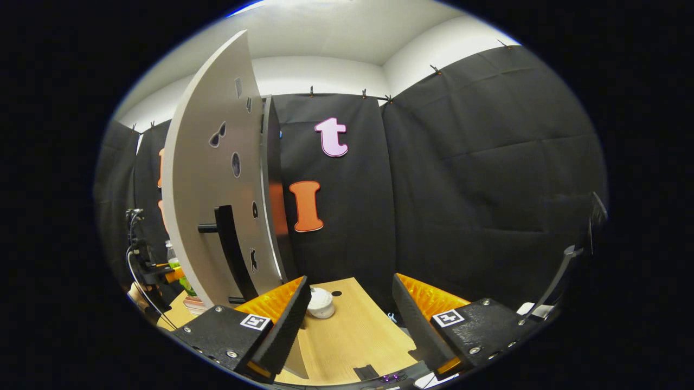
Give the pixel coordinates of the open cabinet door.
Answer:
(211, 179)

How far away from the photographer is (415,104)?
878 mm

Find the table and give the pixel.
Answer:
[352,338]

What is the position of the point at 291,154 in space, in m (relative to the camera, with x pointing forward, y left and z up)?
(1.000, 0.349, 0.312)

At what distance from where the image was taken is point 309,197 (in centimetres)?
104.7

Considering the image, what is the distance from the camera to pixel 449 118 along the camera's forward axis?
2.227ft

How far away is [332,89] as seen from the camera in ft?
3.827

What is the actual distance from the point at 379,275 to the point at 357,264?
21.1cm

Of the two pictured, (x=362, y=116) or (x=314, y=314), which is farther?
(x=362, y=116)

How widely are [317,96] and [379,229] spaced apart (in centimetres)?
118.6

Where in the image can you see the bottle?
(173,264)

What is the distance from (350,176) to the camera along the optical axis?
3.660ft

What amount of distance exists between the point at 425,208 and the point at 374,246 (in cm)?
45.8

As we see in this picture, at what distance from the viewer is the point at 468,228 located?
680 mm

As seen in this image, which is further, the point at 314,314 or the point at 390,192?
the point at 390,192

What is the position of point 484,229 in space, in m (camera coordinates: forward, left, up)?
(0.600, -0.619, -0.158)

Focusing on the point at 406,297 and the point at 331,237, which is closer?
the point at 406,297

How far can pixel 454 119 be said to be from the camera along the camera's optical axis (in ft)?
2.145

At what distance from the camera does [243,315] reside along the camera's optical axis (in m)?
0.060

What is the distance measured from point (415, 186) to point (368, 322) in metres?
0.888
